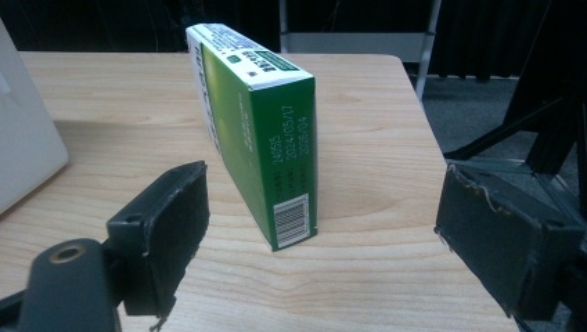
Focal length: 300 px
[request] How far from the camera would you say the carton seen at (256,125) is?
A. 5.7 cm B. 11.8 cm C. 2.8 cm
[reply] B
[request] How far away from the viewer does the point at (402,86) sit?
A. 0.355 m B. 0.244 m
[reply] A
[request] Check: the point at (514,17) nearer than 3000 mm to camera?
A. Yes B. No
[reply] A
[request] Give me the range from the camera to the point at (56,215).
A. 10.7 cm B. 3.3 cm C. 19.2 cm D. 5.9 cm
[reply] C
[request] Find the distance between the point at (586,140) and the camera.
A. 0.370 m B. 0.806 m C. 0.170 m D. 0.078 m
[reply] B
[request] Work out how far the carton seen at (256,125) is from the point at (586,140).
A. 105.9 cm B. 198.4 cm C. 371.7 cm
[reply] A
